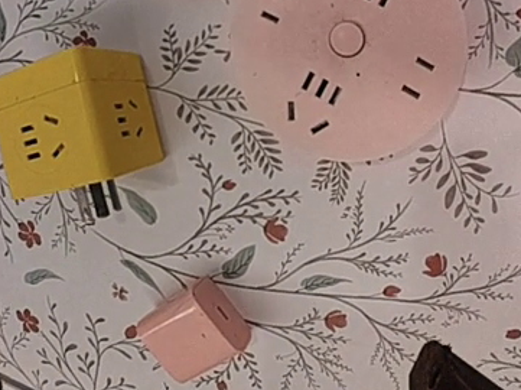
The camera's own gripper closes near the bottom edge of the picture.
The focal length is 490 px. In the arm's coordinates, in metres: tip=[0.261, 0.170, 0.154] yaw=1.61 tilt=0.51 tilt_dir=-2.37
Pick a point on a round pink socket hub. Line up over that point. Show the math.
Round pink socket hub: at (349, 35)
Going straight down, the gripper lands at: (311, 217)
Gap right in the picture ~ 0.021 m
Gap up in the picture ~ 0.082 m
Picture right, in the arm's axes = (cos(yaw), sin(yaw)) = (cos(1.61), sin(1.61)) = (-0.039, 0.999)
Picture up, in the arm's axes = (-sin(yaw), cos(yaw)) = (-0.999, -0.039)
Move = gap right * picture right + gap up * picture up = 0.021 * (-0.039, 0.999) + 0.082 * (-0.999, -0.039) = (-0.083, 0.018) m
Goal = tip + move = (0.261, 0.170) + (-0.083, 0.018) = (0.178, 0.188) m
Length of the move = sqrt((-0.083)**2 + 0.018**2) = 0.085 m
Lined up before moving (within 0.02 m)? 0.085 >= 0.02, so no
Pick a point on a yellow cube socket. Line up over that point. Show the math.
Yellow cube socket: at (74, 116)
Going straight down, the gripper lands at: (311, 217)
Gap right in the picture ~ -0.089 m
Gap up in the picture ~ 0.052 m
Picture right, in the arm's axes = (cos(yaw), sin(yaw)) = (cos(1.61), sin(1.61)) = (-0.039, 0.999)
Picture up, in the arm's axes = (-sin(yaw), cos(yaw)) = (-0.999, -0.039)
Move = gap right * picture right + gap up * picture up = -0.089 * (-0.039, 0.999) + 0.052 * (-0.999, -0.039) = (-0.048, -0.091) m
Goal = tip + move = (0.261, 0.170) + (-0.048, -0.091) = (0.213, 0.079) m
Length of the move = sqrt((-0.048)**2 + (-0.091)**2) = 0.103 m
Lined up before moving (within 0.02 m)? 0.103 >= 0.02, so no
